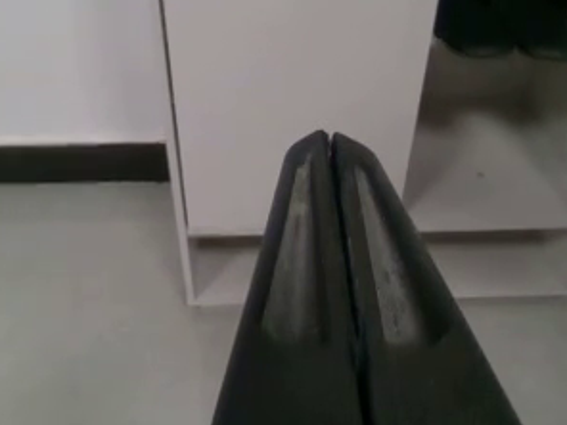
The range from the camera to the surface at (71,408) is 69.5cm.
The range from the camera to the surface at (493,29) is 61.5cm.
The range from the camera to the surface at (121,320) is 77.6cm.
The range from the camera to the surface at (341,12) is 55.2cm.
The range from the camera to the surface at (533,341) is 77.1cm.
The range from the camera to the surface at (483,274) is 80.9cm.
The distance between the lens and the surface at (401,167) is 65.7cm.
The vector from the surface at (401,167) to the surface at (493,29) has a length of 16.6cm.
